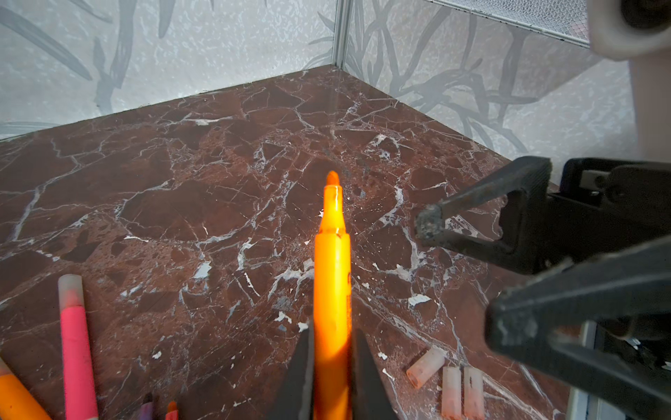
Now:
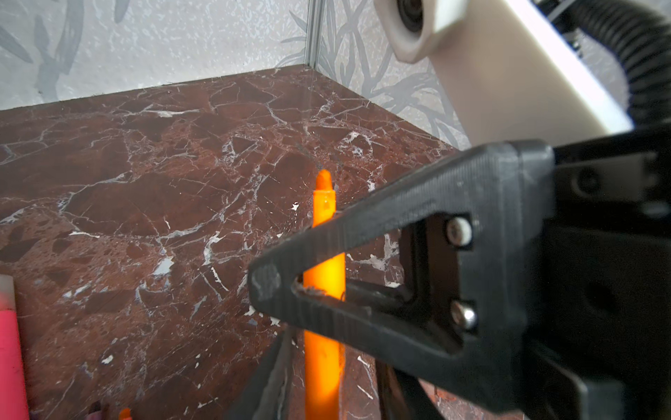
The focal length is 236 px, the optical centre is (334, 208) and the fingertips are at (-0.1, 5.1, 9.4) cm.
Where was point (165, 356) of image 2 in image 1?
[204, 355]
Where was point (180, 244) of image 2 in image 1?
[217, 249]
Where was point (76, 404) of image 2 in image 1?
[132, 392]
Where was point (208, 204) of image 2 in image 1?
[241, 211]
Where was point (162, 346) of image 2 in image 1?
[202, 346]
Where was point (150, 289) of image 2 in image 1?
[191, 292]
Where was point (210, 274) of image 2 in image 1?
[243, 279]
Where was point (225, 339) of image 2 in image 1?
[257, 343]
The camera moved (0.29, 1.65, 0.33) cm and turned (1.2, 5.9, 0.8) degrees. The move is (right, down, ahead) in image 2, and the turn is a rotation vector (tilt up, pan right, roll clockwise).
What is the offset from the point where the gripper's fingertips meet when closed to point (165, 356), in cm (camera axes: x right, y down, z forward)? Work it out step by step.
In image 1: (204, 355)
Lens distortion: small
With the camera's turn undone = (204, 355) rotated by (-1.2, -5.9, -0.8) degrees = (170, 374)
Parallax in y = 374 - 356 = 18 px
Pixels from centre = 374 - 208 = 166 px
Depth = (focal length * move down - pixels from centre * move ahead) / parallax = (236 * 1.65 - 166 * 0.33) / 18 = (389.4 - 54.78) / 18 = 334.62 / 18 = 18.6 cm
Right of the camera ~ -13.4 cm
Down from the camera ~ 10.9 cm
Offset = (right, down, depth) - fingertips = (-13.4, 10.9, 18.6) - (-0.1, 5.1, 9.4) = (-13.3, 5.8, 9.2) cm
Between the fingers? no
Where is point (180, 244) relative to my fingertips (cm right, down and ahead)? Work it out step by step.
In image 1: (217, 249)
Lens distortion: small
With the camera's turn undone = (217, 249) rotated by (-1.2, -5.9, -0.8) degrees = (185, 259)
Parallax in y = 259 - 244 = 15 px
Pixels from centre = 259 - 208 = 51 px
Depth = (focal length * move down - pixels from centre * move ahead) / parallax = (236 * 1.65 - 51 * 0.33) / 15 = (389.4 - 16.83) / 15 = 372.57 / 15 = 24.8 cm
Right of the camera ~ -16.2 cm
Down from the camera ~ 3.5 cm
Offset = (right, down, depth) - fingertips = (-16.2, 3.5, 24.8) - (-0.1, 5.1, 9.4) = (-16.1, -1.6, 15.4) cm
Between the fingers? no
